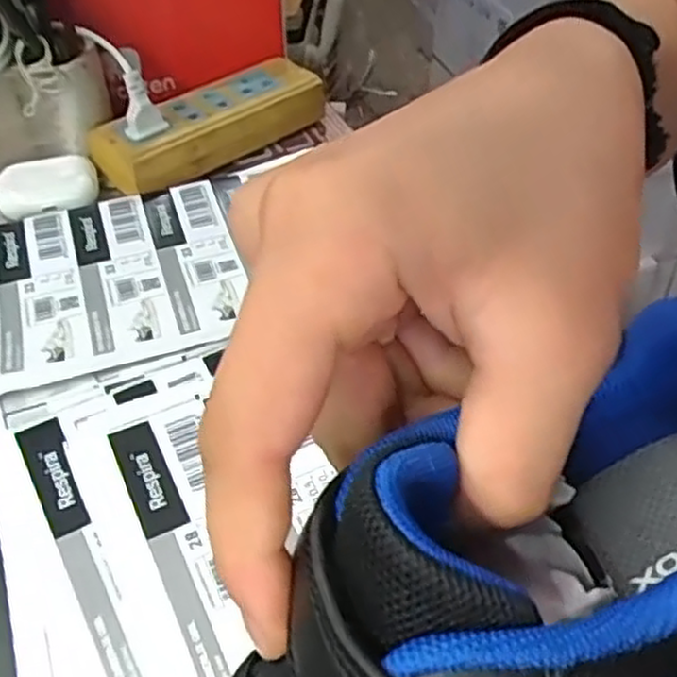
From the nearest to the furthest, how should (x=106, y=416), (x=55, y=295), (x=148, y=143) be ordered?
1. (x=106, y=416)
2. (x=55, y=295)
3. (x=148, y=143)

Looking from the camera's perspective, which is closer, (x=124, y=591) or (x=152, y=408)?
(x=124, y=591)

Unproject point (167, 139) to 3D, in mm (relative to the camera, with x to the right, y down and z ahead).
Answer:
(-105, -123, 465)

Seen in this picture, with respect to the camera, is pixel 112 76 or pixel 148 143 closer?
pixel 148 143

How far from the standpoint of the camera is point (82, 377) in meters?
0.360

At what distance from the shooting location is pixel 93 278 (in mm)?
416

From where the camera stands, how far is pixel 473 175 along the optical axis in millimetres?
137

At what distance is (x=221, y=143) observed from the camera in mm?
484

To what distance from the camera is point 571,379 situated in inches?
5.45

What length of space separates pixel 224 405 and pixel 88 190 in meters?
0.375

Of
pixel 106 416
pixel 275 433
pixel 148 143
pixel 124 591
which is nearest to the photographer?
pixel 275 433

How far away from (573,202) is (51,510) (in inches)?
9.75

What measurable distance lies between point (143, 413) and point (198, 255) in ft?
0.409

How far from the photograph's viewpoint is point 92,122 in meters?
0.476

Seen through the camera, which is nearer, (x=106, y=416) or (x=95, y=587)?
(x=95, y=587)

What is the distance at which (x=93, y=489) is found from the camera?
30.8cm

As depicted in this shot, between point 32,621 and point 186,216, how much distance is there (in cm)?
24.7

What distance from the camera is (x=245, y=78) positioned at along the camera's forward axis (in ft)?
1.669

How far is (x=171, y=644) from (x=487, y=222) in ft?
0.669

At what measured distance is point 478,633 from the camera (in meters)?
0.110

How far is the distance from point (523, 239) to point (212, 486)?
2.77 inches

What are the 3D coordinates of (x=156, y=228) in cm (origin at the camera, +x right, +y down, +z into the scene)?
(-10.6, -6.5, 44.0)

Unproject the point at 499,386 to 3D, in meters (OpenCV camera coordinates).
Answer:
(0.030, 0.009, 0.140)
